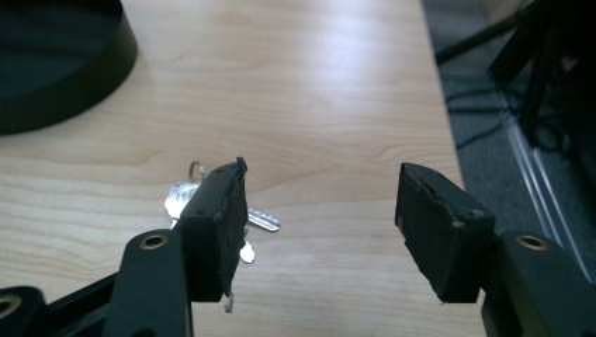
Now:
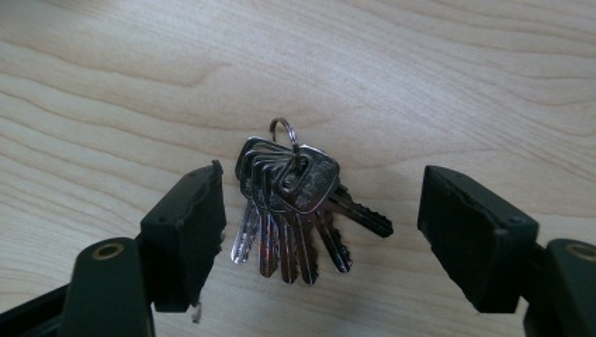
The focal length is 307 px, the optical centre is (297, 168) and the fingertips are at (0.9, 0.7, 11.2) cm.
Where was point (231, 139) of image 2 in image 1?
[164, 188]
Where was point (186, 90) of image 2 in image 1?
[136, 166]
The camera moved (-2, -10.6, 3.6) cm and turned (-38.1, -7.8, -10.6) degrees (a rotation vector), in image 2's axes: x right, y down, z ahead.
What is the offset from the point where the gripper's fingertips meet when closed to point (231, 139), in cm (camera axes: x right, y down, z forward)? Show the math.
Match in image 1: (164, 188)
Lens distortion: small
Corrected for the turn = (164, 188) rotated by (38.1, 7.8, 10.6) degrees = (208, -64)
Disparity in y = -64 - 139 = -203 px
Pixels from centre = -64 - 168 = -232 px
Depth = (focal length × move down - pixels from centre × move ahead) / disparity = (307 × (-10.6) - (-232) × 3.6) / (-203) = (-3254.2 - (-835.2)) / (-203) = -2419 / (-203) = 11.9 cm
Right of the camera = (x - centre x) × depth / focal length = (231 - 297) × 11.9 / 307 = -2.6 cm
Down from the camera = (y - centre y) × depth / focal length = (139 - 168) × 11.9 / 307 = -1.1 cm
Offset = (right, down, depth) - fingertips = (-2.6, -1.1, 11.9) - (0.9, 0.7, 11.2) = (-3.5, -1.8, 0.7) cm
Between the fingers? maybe
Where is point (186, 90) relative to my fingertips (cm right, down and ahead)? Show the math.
Match in image 1: (136, 166)
Lens distortion: small
Corrected for the turn = (136, 166) rotated by (38.1, 7.8, 10.6) degrees = (173, -104)
Disparity in y = -104 - 90 = -194 px
Pixels from centre = -104 - 168 = -272 px
Depth = (focal length × move down - pixels from centre × move ahead) / disparity = (307 × (-10.6) - (-272) × 3.6) / (-194) = (-3254.2 - (-979.2)) / (-194) = -2275 / (-194) = 11.7 cm
Right of the camera = (x - centre x) × depth / focal length = (186 - 297) × 11.7 / 307 = -4.2 cm
Down from the camera = (y - centre y) × depth / focal length = (90 - 168) × 11.7 / 307 = -3.0 cm
Offset = (right, down, depth) - fingertips = (-4.2, -3.0, 11.7) - (0.9, 0.7, 11.2) = (-5.1, -3.7, 0.5) cm
Between the fingers? no
